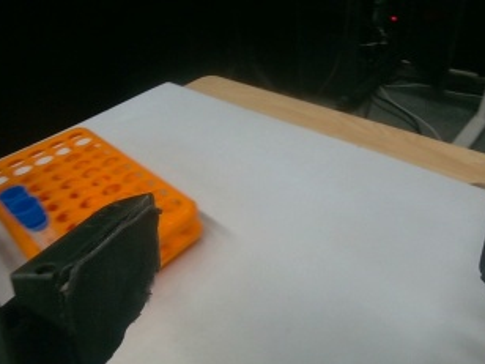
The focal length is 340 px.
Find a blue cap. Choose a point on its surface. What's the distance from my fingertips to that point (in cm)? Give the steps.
Where the fingertips would meet: pixel (311, 208), depth ≈ 11.2 cm
Blue cap: pixel (25, 208), depth ≈ 20.8 cm
Ahead = object depth - fingertip depth = 20.8 - 11.2 = 9.6 cm
Right of the fingertips ≈ -16.7 cm
Down from the fingertips ≈ 0.6 cm
Straight-line distance = √(ahead² + right² + down²) = √(9.6² + (-16.7)² + 0.6²) = 19.3 cm
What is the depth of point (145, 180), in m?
0.333
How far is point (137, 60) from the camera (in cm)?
126.9
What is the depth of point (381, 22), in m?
1.842
